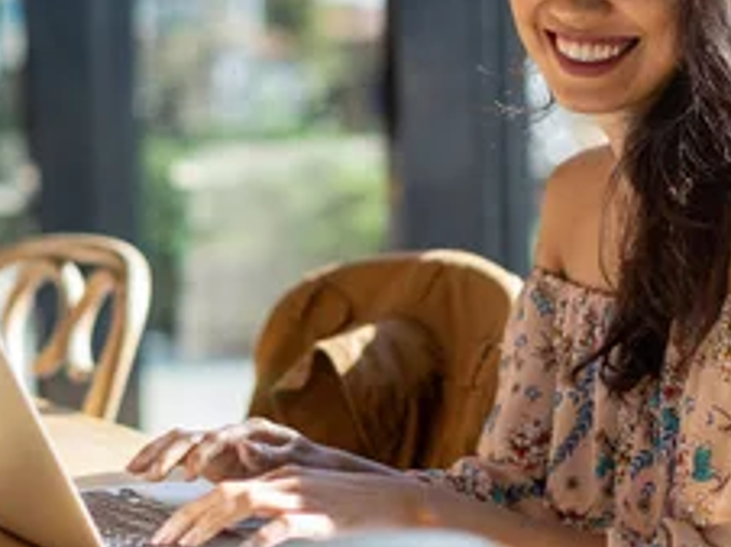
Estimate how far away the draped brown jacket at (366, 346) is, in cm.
243.8
